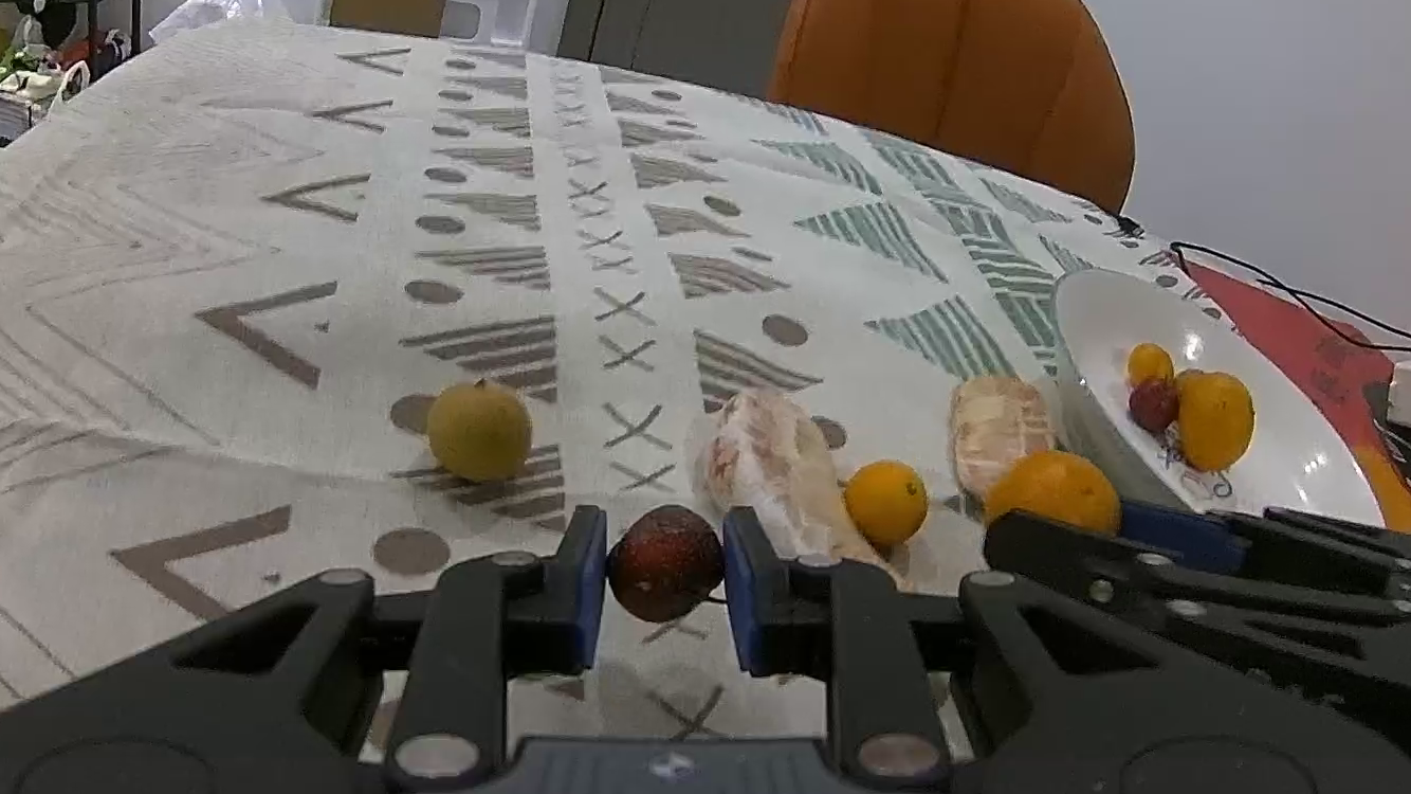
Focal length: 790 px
If the aim is to nudge the yellow-green round fruit at pixel (x=479, y=422) so it ends up further from the small orange at pixel (x=885, y=499), should the gripper contact the yellow-green round fruit at pixel (x=479, y=422) on its right or left side from the camera's perspective? Return JSON. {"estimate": "right"}
With a gradient filter shading the upper part of the frame, which of the yellow-green round fruit at pixel (x=479, y=422) or the dark red fruit at pixel (x=667, y=560) receives heavier shading? Return JSON. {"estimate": "the yellow-green round fruit"}
After trading the spots of the dark red fruit at pixel (x=667, y=560) and the small orange at pixel (x=885, y=499), which way would the small orange at pixel (x=885, y=499) have moved in the picture, right or left? Return JSON. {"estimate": "left"}
If a pan meant to centre the yellow-green round fruit at pixel (x=479, y=422) went the wrong way, which edge of the view would the yellow-green round fruit at pixel (x=479, y=422) drift toward, right or left? Return JSON. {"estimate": "left"}
